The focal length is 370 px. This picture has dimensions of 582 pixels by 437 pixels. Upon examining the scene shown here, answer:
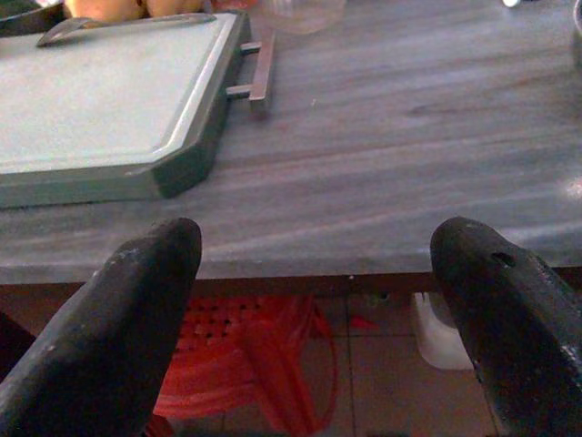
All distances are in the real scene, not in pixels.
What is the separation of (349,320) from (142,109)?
2.514 ft

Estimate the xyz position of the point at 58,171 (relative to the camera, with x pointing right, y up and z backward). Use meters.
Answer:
(-0.131, 0.026, -0.205)

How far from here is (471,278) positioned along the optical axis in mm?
81

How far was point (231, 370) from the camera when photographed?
42.5cm

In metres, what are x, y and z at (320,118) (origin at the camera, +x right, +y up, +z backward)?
(0.017, 0.064, -0.241)

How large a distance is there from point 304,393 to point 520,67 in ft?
1.54

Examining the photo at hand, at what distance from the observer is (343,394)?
2.574 ft

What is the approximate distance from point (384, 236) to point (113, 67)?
0.27m

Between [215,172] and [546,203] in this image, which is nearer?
[546,203]

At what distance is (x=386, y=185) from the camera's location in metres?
0.19

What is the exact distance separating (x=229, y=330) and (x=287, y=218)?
27.7 centimetres

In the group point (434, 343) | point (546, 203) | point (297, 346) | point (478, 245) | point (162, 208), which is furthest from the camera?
point (434, 343)

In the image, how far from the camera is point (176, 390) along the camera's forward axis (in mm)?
430

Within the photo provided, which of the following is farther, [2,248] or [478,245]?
[2,248]

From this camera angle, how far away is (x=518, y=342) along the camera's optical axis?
0.07 metres

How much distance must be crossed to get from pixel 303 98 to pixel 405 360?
724 mm

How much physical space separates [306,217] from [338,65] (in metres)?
0.17

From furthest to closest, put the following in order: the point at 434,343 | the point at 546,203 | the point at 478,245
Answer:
the point at 434,343 → the point at 546,203 → the point at 478,245

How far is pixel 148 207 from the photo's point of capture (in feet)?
0.66

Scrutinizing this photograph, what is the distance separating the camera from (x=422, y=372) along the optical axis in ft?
2.61

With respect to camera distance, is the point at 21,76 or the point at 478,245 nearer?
the point at 478,245

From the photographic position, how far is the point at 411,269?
16.4 cm

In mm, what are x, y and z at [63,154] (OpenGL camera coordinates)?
(-132, 36, -210)
